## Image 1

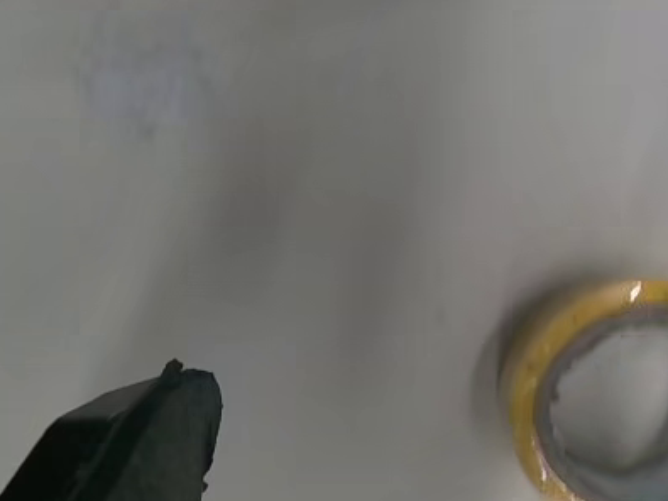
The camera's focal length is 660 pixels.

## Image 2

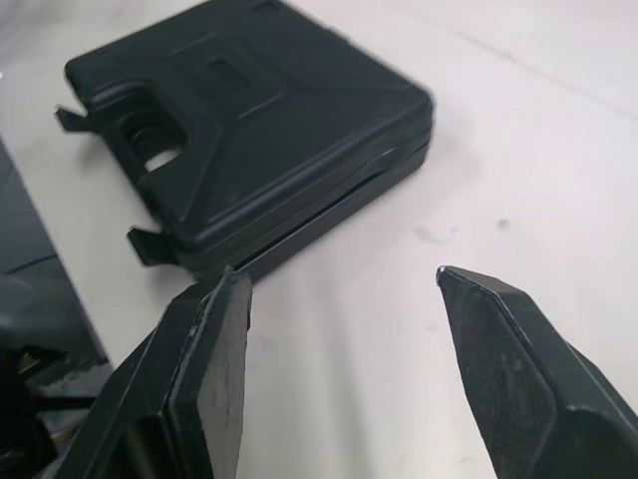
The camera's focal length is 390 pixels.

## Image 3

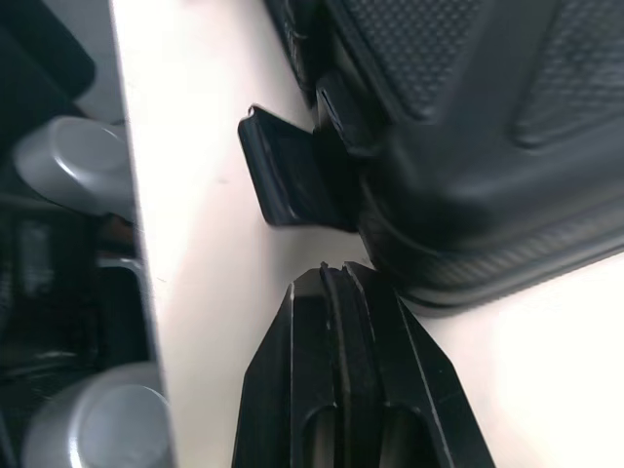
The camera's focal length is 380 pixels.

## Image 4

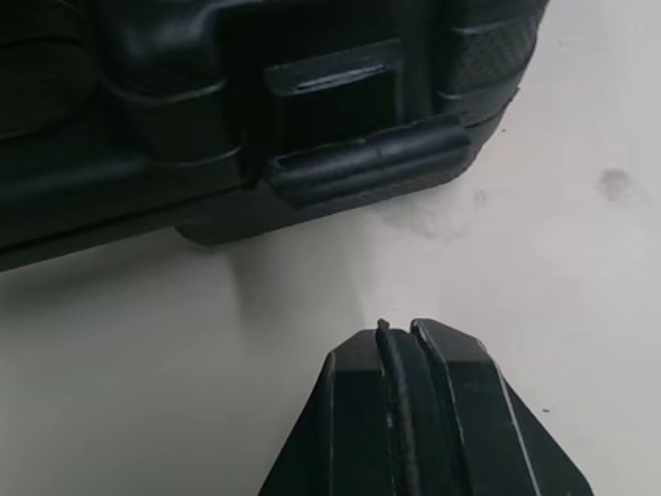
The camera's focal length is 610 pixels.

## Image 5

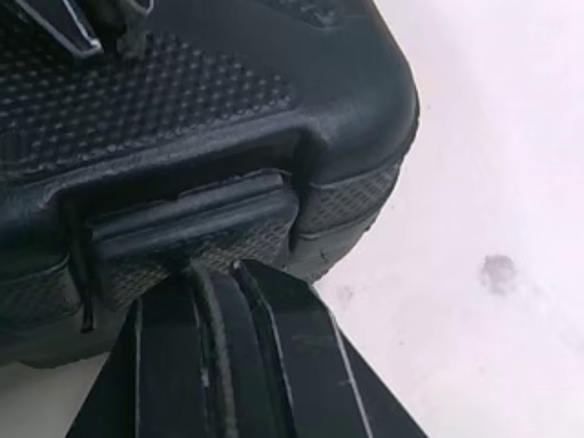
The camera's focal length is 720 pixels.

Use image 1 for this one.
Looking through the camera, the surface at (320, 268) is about 0.118 meters away.
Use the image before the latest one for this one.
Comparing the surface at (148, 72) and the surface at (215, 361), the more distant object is the surface at (215, 361).
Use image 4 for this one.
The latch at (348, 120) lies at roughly 0.089 meters from the camera.
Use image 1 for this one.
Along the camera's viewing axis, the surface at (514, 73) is 0.114 meters out.
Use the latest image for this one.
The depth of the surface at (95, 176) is 0.081 meters.
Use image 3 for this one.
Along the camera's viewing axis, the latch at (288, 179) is 0.083 meters out.
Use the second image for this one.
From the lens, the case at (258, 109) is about 0.230 meters away.
